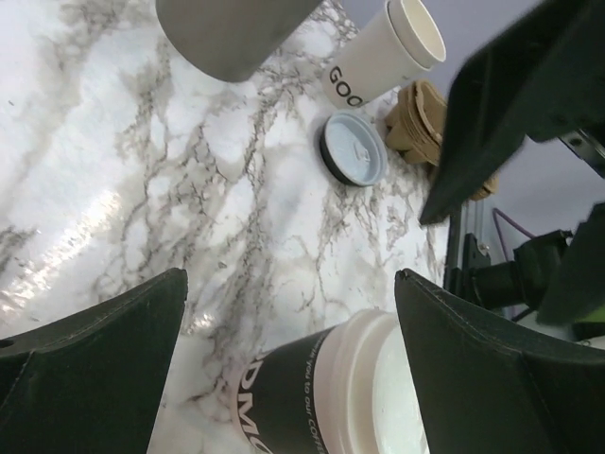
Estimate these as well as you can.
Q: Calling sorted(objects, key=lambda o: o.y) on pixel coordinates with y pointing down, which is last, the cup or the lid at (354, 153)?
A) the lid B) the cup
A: A
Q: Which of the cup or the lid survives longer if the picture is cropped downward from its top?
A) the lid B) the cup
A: A
